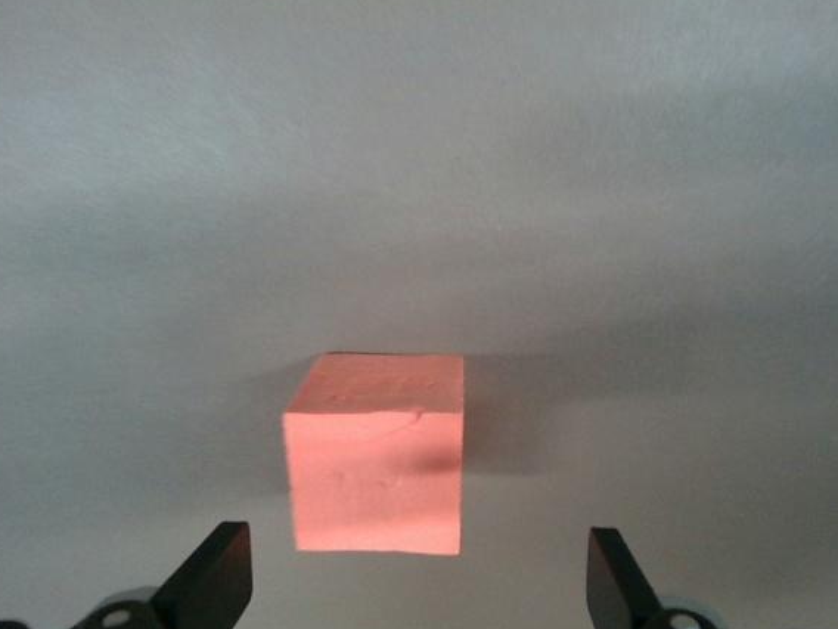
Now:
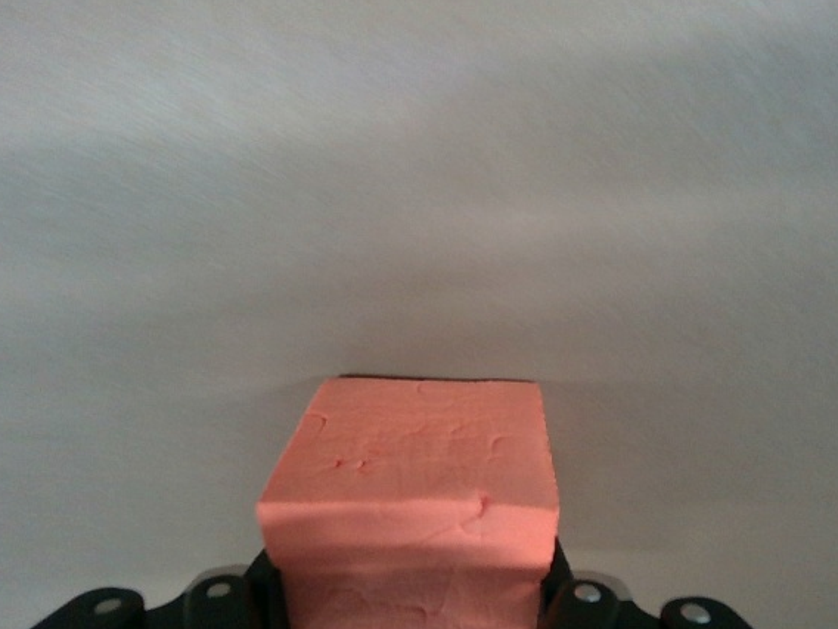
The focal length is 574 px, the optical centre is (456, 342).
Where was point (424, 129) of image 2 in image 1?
[349, 161]
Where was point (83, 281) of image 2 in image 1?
[123, 273]
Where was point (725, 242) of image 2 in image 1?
[550, 225]
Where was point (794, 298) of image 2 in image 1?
[601, 260]
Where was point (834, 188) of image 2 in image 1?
[613, 187]
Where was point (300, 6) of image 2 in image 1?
[265, 88]
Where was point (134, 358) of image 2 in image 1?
[160, 326]
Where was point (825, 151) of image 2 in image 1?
[604, 164]
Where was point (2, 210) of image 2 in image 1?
[68, 227]
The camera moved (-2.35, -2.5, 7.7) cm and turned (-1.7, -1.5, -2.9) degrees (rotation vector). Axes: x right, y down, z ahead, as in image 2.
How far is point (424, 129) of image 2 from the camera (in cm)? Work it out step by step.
In image 1: (349, 161)
Lens distortion: small
With the camera's turn undone = (349, 161) rotated by (1.7, 1.5, 2.9) degrees = (373, 138)
Disparity in x = 373 - 424 = -51 px
Pixels from centre = 373 - 456 = -83 px
Depth = (focal length * move right - pixels from centre * move ahead) / disparity = (574 * (-2.35) - (-83) * 7.7) / (-51) = (-1348.9 - (-639.1)) / (-51) = -709.8 / (-51) = 13.9 cm
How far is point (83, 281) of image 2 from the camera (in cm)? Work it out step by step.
In image 1: (123, 273)
Lens distortion: small
With the camera's turn undone = (123, 273) rotated by (1.7, 1.5, 2.9) degrees = (146, 241)
Disparity in x = 146 - 83 = 63 px
Pixels from centre = 146 - 456 = -310 px
Depth = (focal length * move right - pixels from centre * move ahead) / disparity = (574 * (-2.35) - (-310) * 7.7) / 63 = (-1348.9 - (-2387)) / 63 = 1038.1 / 63 = 16.5 cm
